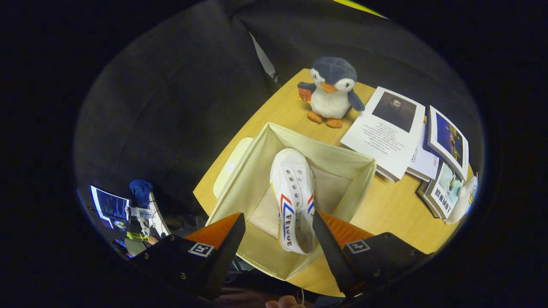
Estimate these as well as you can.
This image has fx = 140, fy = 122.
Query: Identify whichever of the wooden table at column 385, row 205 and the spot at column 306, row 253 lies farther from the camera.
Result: wooden table at column 385, row 205
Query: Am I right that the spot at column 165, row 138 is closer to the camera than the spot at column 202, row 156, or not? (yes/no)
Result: yes
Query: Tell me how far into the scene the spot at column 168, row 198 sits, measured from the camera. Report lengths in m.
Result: 0.754
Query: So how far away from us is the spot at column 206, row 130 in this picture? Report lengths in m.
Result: 0.718
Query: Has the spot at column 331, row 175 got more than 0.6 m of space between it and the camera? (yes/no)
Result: no
